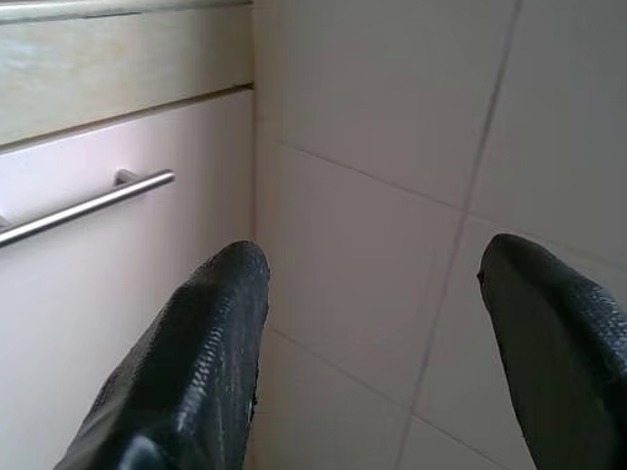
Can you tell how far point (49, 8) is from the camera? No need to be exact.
30 cm.
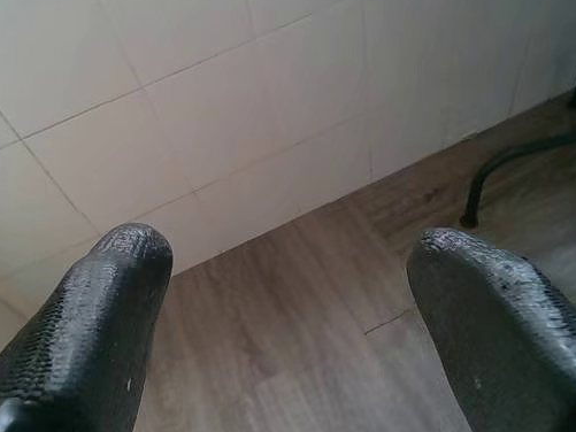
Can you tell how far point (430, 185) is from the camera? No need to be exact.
102 cm.
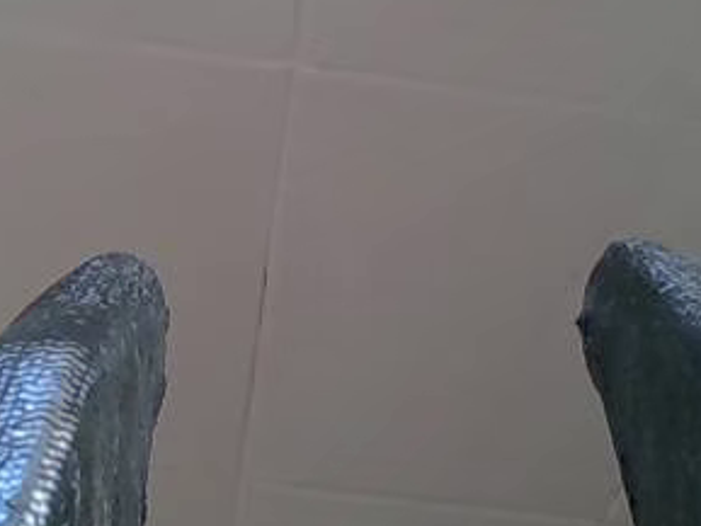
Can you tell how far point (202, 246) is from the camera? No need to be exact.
40 cm.
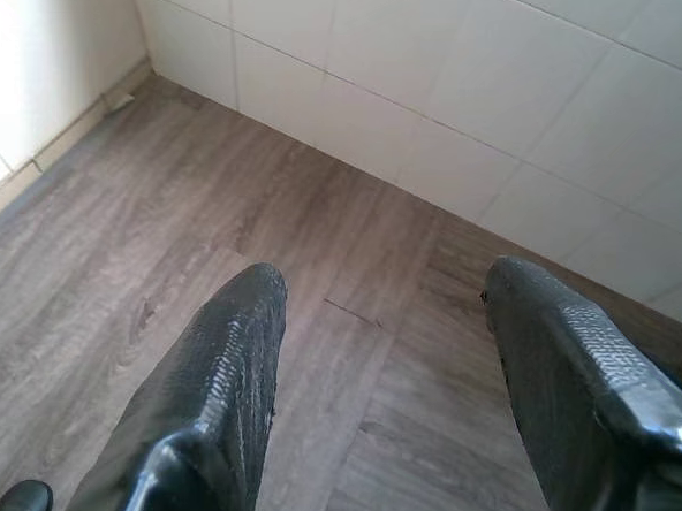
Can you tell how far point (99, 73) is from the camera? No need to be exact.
89 cm.
